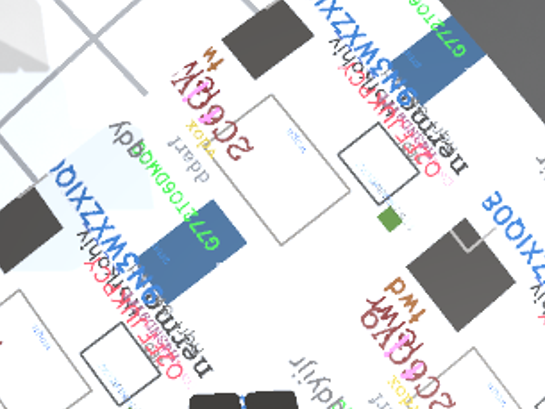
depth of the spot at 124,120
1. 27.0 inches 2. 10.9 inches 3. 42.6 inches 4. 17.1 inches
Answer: 2
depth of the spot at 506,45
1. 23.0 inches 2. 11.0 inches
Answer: 2
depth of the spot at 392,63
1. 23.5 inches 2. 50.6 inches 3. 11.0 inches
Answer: 3
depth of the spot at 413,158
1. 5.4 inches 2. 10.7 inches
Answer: 2
